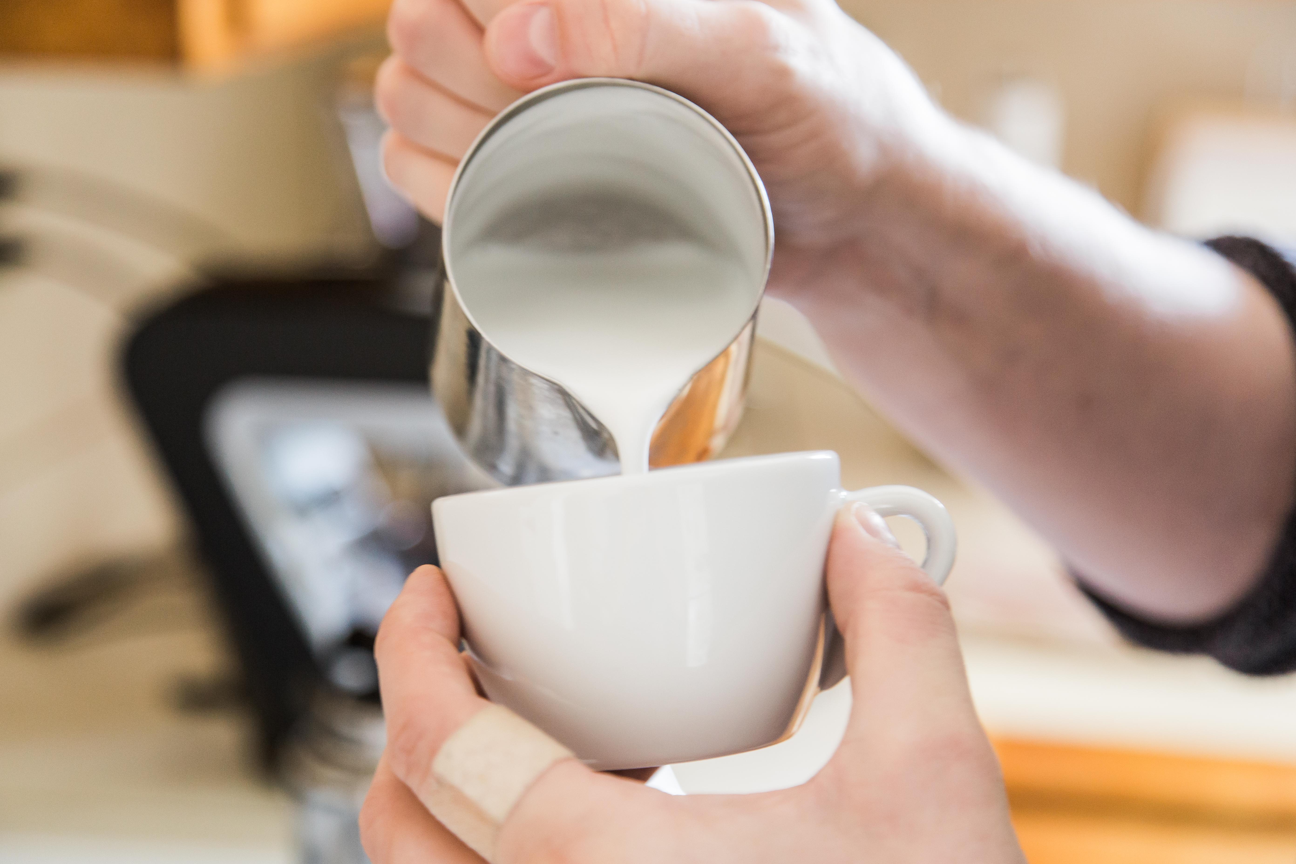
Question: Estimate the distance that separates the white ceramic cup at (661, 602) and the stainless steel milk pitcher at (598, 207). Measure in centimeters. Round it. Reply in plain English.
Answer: I'd say 13 centimeters.

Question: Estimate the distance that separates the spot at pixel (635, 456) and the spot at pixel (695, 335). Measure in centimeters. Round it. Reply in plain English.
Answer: I'd say 4 centimeters.

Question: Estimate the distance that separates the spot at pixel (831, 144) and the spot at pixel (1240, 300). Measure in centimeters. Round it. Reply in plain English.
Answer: I'd say 19 centimeters.

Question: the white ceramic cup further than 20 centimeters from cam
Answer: yes

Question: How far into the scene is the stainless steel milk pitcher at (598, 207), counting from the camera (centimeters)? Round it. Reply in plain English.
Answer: That's 42 centimeters.

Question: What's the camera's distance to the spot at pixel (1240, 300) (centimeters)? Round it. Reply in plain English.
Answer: 55 centimeters or so.

